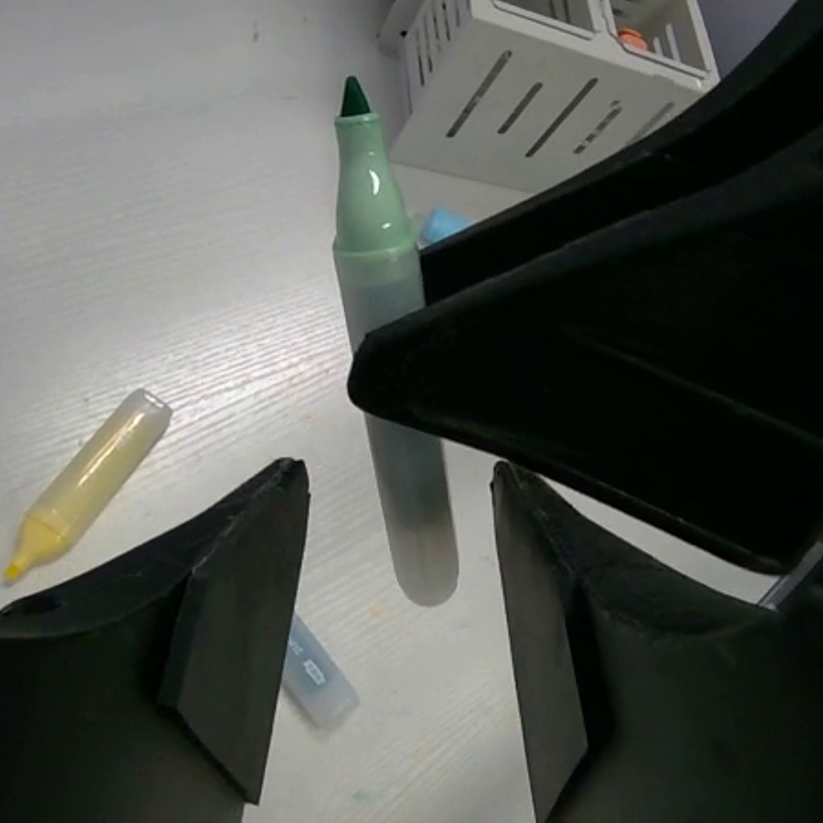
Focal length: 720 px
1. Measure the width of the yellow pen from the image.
2.5 centimetres
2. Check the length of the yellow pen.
10.5 centimetres
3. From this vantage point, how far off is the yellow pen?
32.6 centimetres
